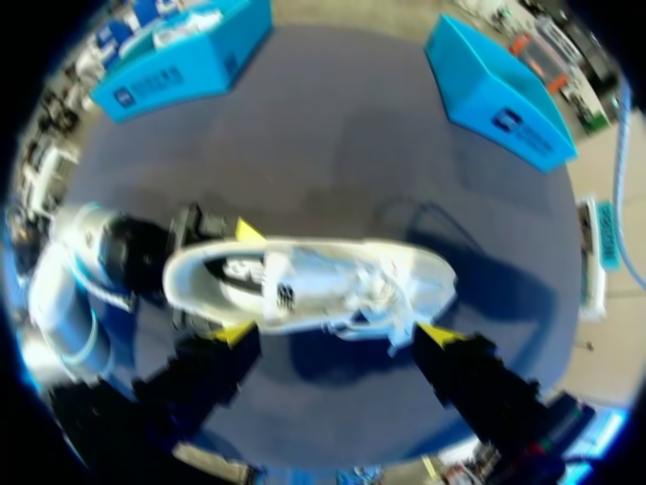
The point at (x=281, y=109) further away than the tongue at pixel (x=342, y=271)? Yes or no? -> yes
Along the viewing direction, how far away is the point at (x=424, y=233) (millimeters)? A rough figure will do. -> 271 mm
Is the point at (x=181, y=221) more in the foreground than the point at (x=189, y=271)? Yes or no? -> no
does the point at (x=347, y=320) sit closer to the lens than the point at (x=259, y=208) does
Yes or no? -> yes
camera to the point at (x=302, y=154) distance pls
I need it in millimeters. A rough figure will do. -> 265 mm
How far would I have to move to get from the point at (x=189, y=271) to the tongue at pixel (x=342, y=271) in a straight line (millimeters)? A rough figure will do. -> 127 mm
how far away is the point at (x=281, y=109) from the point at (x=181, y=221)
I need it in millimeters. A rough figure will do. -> 221 mm
